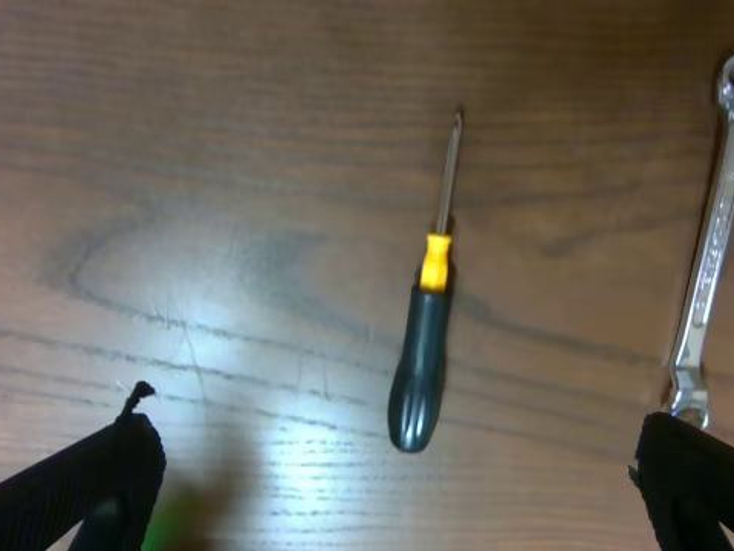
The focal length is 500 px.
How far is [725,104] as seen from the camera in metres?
0.194

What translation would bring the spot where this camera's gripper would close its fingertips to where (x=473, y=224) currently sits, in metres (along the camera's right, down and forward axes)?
(0.042, -0.057, 0.122)

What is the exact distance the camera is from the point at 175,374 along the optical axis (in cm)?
24.3

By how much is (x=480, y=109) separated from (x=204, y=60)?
11.8 centimetres

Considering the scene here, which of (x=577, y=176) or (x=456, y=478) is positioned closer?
(x=577, y=176)

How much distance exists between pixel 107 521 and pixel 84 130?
0.619ft

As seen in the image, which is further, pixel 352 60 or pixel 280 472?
pixel 280 472

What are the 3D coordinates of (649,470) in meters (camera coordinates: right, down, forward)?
(0.052, 0.036, 0.088)

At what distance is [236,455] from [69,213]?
137 millimetres

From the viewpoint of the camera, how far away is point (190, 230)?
0.227m

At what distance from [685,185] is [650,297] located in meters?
0.051

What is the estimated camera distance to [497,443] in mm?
238

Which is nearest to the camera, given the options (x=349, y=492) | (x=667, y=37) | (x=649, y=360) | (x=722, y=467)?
(x=722, y=467)

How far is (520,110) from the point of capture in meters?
0.205

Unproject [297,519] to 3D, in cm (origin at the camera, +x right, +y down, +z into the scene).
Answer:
(-3.5, 12.5, 25.5)

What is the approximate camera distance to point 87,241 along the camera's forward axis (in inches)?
9.12

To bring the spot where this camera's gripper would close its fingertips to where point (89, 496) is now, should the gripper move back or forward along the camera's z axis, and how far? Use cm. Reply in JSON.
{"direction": "back", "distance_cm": 1.8}

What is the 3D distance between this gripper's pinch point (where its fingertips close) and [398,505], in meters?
0.175

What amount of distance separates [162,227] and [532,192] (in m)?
0.165

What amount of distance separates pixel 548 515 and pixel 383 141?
7.86 inches

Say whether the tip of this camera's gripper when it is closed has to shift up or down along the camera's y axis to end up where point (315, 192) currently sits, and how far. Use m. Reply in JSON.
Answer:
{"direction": "up", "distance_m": 0.071}

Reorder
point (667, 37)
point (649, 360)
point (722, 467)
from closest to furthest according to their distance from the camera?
point (722, 467) → point (667, 37) → point (649, 360)

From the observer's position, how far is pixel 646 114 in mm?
202

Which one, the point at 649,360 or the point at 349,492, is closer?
the point at 649,360

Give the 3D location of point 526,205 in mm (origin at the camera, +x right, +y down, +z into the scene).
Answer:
(70, -30, 214)

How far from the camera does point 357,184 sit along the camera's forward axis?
217 millimetres

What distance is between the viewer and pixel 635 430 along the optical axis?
0.760 ft
